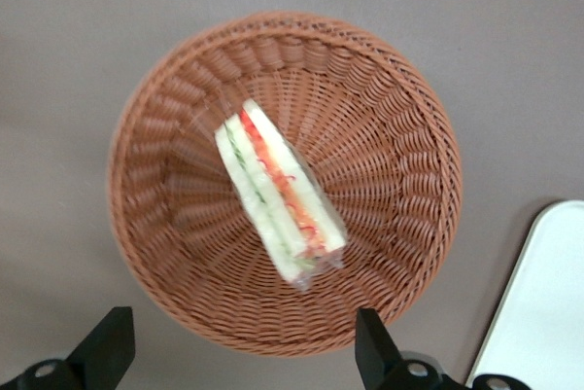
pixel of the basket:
<156, 149>
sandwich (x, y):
<278, 193>
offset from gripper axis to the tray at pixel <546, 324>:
29.5 centimetres right; 12.0 centimetres down.
